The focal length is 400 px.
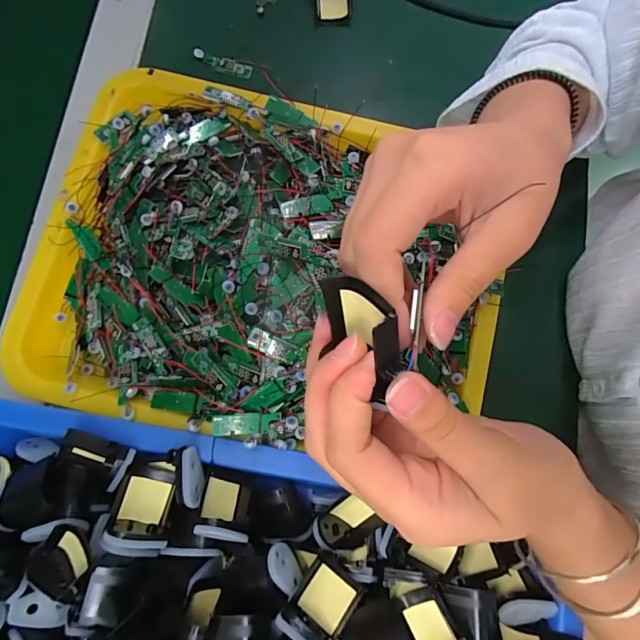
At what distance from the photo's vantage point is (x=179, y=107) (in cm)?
30.9

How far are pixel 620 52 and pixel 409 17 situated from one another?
0.161 m

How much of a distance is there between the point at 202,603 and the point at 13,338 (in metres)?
0.213

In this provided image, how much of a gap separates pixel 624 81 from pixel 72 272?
15.26 inches

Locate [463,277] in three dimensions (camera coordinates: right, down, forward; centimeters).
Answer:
(5.3, -1.6, 14.8)

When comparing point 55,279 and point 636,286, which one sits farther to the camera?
point 55,279

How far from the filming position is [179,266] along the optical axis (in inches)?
11.03

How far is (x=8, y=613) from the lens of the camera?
0.743ft

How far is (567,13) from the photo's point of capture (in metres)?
0.247

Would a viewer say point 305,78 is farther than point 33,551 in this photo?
Yes

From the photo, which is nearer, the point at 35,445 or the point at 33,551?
the point at 33,551

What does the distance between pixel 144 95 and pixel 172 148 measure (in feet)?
0.176

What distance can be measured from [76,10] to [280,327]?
777 millimetres

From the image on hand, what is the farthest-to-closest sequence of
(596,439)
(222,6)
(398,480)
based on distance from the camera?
(222,6) → (596,439) → (398,480)

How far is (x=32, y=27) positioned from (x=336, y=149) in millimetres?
720

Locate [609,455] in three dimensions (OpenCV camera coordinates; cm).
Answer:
(18.6, 8.7, 25.9)

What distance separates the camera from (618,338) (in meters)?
0.249

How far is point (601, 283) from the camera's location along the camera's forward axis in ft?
0.852

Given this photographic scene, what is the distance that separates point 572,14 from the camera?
9.67 inches

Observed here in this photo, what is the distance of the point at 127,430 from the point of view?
10.30 inches

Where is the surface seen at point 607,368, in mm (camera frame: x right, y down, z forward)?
(177, 30, 249)

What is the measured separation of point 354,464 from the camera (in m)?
0.129

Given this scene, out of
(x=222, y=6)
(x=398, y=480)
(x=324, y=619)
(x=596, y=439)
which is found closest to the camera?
(x=398, y=480)
